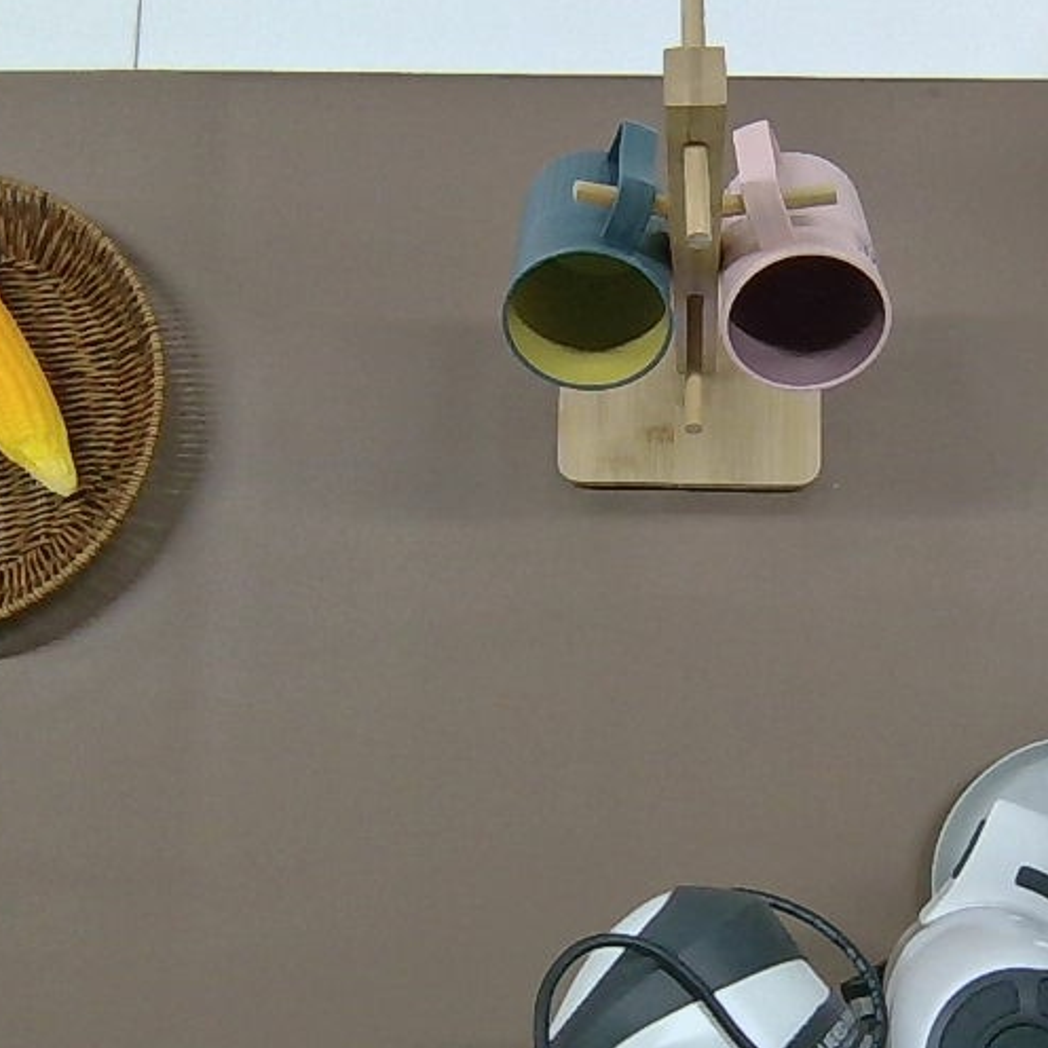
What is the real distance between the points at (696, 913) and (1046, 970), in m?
0.131
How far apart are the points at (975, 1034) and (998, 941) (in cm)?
4.3
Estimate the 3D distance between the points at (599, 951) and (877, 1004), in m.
0.237
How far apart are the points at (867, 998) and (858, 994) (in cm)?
0.7
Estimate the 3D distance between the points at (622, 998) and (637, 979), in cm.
0.9
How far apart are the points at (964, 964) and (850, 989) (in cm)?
25.7
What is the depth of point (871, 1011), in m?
0.753
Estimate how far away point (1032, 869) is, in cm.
64.0
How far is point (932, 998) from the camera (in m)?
0.507
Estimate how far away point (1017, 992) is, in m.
0.497
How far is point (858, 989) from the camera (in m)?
0.759
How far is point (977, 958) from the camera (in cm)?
51.1
